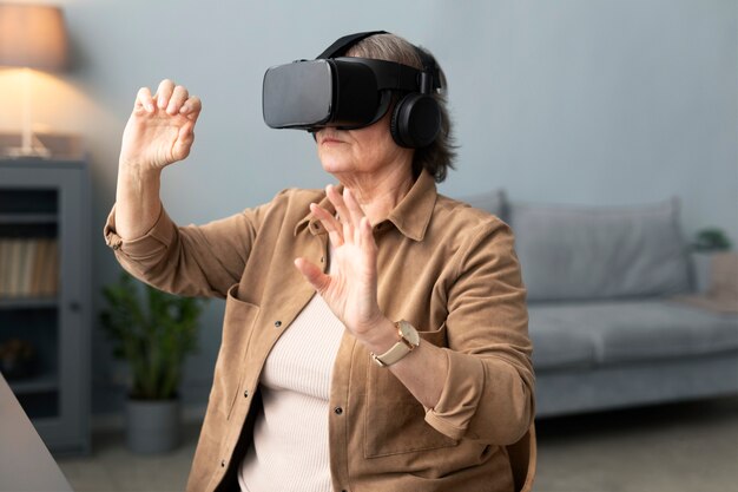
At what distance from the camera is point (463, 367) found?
1.15m

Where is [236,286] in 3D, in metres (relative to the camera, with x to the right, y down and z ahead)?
(-0.22, 0.07, 1.51)

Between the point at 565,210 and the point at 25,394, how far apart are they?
2.36m

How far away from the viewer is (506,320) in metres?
1.27

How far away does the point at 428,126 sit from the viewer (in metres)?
1.42

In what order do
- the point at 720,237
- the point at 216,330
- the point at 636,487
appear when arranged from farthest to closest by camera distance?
the point at 720,237
the point at 216,330
the point at 636,487

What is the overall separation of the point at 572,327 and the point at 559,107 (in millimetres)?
1233

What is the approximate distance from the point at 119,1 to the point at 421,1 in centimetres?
124

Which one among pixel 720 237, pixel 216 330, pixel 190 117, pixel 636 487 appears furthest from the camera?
pixel 720 237

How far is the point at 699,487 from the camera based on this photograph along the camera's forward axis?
3070mm

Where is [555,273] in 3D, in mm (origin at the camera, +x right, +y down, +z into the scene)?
(816, 118, 3998)

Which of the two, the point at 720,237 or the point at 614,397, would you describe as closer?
the point at 614,397

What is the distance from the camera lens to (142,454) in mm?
3252

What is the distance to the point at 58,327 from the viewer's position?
3.16m

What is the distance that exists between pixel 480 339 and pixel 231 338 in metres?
0.43

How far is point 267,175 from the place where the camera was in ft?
12.2

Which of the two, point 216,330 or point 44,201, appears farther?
point 216,330

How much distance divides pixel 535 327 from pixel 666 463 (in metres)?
0.67

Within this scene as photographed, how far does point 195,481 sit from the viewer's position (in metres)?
1.46

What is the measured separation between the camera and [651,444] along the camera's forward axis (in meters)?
3.54

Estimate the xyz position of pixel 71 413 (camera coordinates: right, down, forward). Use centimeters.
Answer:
(-103, 58, 315)

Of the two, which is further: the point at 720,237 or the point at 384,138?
the point at 720,237

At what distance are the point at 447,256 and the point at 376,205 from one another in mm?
176
